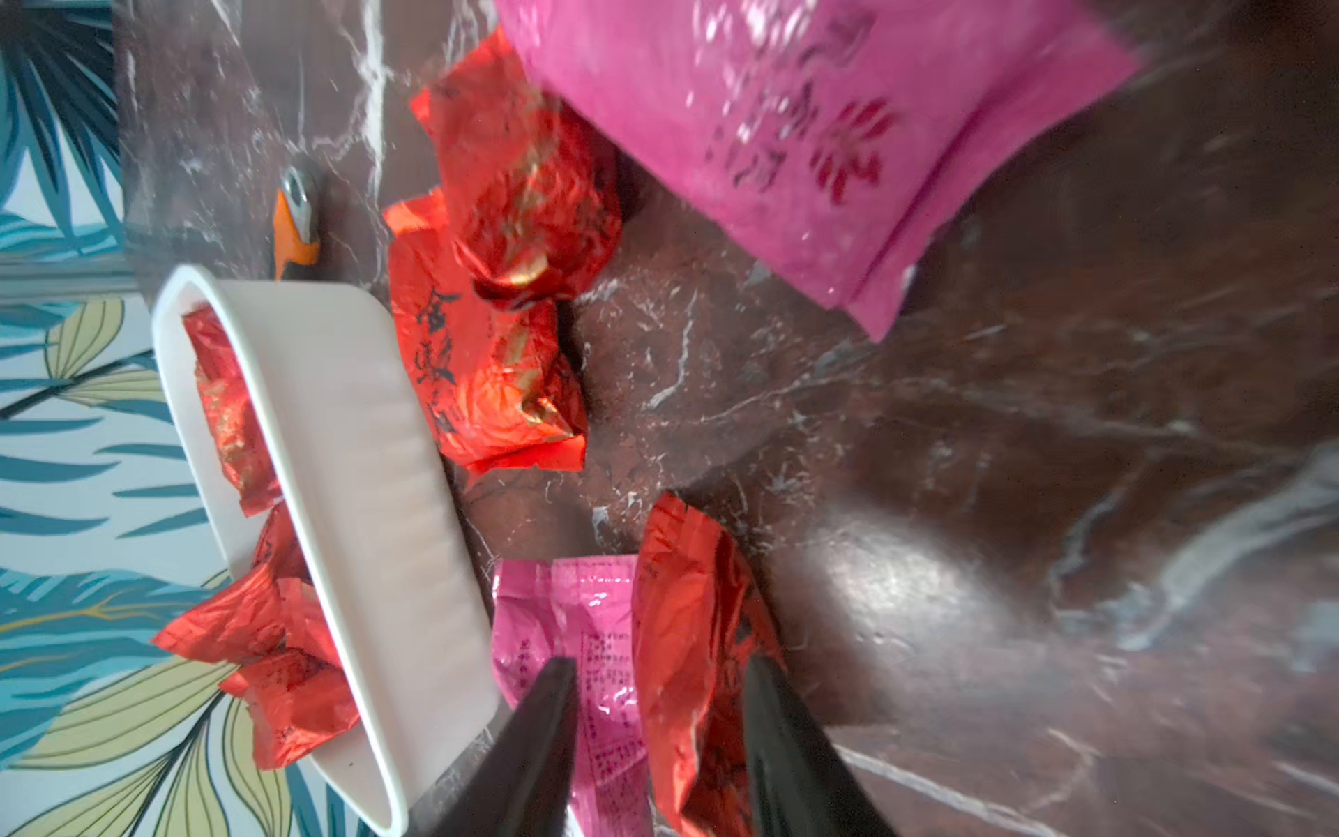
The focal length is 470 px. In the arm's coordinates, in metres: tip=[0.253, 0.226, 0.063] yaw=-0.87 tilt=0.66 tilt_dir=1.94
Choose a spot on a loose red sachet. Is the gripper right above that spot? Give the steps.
Loose red sachet: at (689, 639)
Going straight down, the gripper lands at: (715, 618)
Gap right in the picture ≈ -0.005 m
Gap up in the picture ≈ -0.005 m
Picture right, in the arm's axes = (cos(yaw), sin(yaw)) = (cos(-0.87), sin(-0.87)) = (0.645, -0.764)
Picture up, in the arm's axes = (-sin(yaw), cos(yaw)) = (0.764, 0.645)
Move = gap right × picture right + gap up × picture up = -0.005 × (0.645, -0.764) + (-0.005) × (0.764, 0.645) = (-0.007, 0.001) m
Target = tip + move = (0.253, 0.226) + (-0.007, 0.001) = (0.246, 0.227) m
Distance to move = √((-0.007)² + 0.001²) = 0.007 m
Lined up (within 0.02 m)? 0.007 < 0.02, so yes
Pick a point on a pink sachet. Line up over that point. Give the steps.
Pink sachet: at (578, 625)
Going straight down, the gripper lands at: (715, 618)
Gap right in the picture ≈ -0.056 m
Gap up in the picture ≈ -0.032 m
Picture right, in the arm's axes = (cos(yaw), sin(yaw)) = (cos(-0.87), sin(-0.87)) = (0.645, -0.764)
Picture up, in the arm's axes = (-sin(yaw), cos(yaw)) = (0.764, 0.645)
Move = gap right × picture right + gap up × picture up = -0.056 × (0.645, -0.764) + (-0.032) × (0.764, 0.645) = (-0.061, 0.022) m
Target = tip + move = (0.253, 0.226) + (-0.061, 0.022) = (0.192, 0.248) m
Distance to move = √((-0.061)² + 0.022²) = 0.065 m
Already lined up (within 0.02 m)? 0.065 ≥ 0.02, so no
